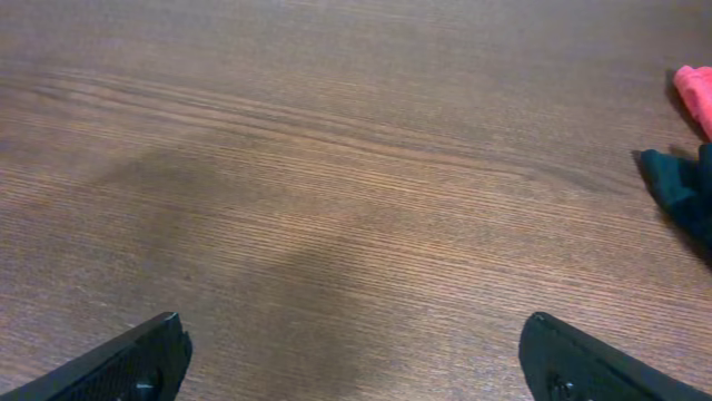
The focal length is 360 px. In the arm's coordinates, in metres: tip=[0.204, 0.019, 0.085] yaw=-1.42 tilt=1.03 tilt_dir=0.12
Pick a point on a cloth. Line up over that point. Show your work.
Cloth: pixel (693, 78)
Spot straight below the gripper: (342, 383)
Error right in the image ~ 0.281 m
Error up in the image ~ 0.225 m
Image right, in the arm's axes = (cos(yaw), sin(yaw)) = (cos(-1.42), sin(-1.42)) = (0.150, -0.989)
Image up, in the arm's axes = (-sin(yaw), cos(yaw)) = (0.989, 0.150)
Move = error right * image right + error up * image up = 0.281 * (0.150, -0.989) + 0.225 * (0.989, 0.150) = (0.265, -0.244) m
New position = tip + move = (0.204, 0.019) + (0.265, -0.244) = (0.469, -0.225) m
Length of the move = sqrt(0.265**2 + (-0.244)**2) = 0.360 m
Lined up before moving (within 0.02 m)? 0.360 >= 0.02, so no
